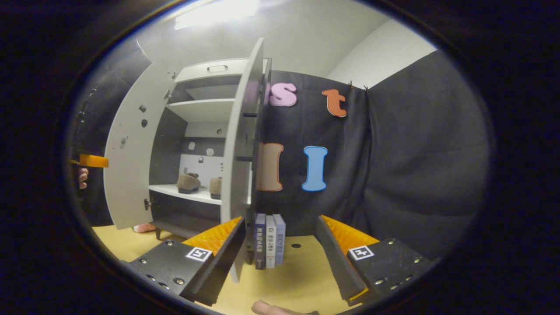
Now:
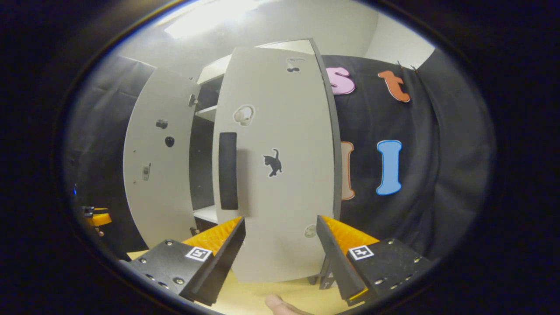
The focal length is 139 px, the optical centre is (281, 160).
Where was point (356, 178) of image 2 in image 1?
[284, 174]
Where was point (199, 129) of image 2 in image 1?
[165, 118]
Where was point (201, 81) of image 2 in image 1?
[178, 80]
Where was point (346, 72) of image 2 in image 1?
[294, 88]
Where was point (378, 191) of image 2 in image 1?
[303, 187]
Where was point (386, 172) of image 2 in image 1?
[311, 172]
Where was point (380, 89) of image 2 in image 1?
[319, 104]
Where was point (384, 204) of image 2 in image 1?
[311, 199]
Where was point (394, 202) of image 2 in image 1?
[320, 198]
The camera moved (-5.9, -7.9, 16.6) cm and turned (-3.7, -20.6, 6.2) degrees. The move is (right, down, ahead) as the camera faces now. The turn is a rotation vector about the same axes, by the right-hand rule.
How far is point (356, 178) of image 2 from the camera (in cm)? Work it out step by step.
In image 1: (284, 174)
Lens distortion: too large to triangulate
Depth ≈ 61.7 cm
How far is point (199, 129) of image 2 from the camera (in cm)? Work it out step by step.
In image 1: (165, 118)
Lens distortion: too large to triangulate
Depth ≈ 51.2 cm
